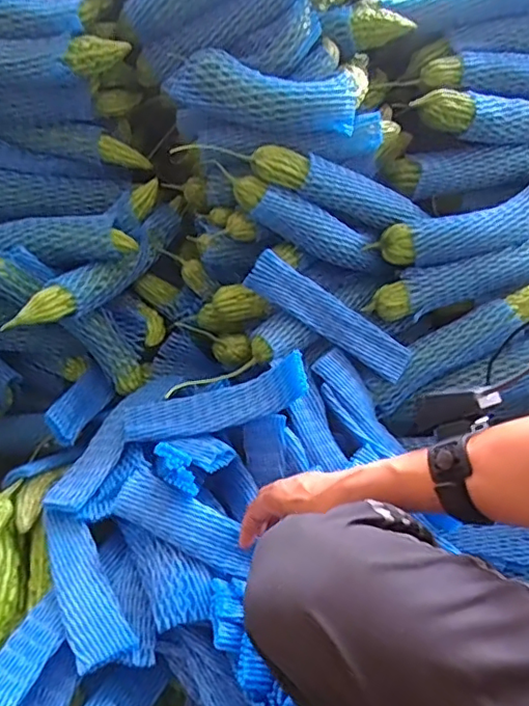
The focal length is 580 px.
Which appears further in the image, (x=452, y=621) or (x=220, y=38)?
(x=220, y=38)

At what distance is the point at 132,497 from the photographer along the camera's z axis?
0.64m

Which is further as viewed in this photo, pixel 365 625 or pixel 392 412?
pixel 392 412

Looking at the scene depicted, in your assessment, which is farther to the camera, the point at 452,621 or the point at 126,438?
the point at 126,438

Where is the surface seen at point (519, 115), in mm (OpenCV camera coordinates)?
(342, -318, 775)

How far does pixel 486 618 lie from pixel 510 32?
73.2 centimetres

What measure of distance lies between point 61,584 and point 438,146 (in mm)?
733

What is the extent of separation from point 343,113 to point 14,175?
1.473 feet

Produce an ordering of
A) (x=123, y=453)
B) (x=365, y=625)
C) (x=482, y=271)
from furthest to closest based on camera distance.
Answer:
1. (x=482, y=271)
2. (x=123, y=453)
3. (x=365, y=625)

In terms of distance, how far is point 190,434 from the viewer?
70.3cm

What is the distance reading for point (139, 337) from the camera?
32.24 inches

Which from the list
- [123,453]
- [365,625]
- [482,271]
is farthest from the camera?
[482,271]

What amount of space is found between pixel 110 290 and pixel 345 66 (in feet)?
1.36

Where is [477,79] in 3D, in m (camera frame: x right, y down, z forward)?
(0.284, -0.364, 0.771)

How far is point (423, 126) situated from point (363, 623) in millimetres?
664

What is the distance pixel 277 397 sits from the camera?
717 mm

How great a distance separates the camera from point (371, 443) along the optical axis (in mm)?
729

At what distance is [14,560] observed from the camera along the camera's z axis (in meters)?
0.67

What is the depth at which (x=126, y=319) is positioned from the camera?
812mm

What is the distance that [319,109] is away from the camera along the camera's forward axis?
0.70m

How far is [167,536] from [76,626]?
120mm

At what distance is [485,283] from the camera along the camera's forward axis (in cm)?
77.9

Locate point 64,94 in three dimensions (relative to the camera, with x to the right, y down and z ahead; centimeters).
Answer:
(-26.1, -33.7, 77.3)
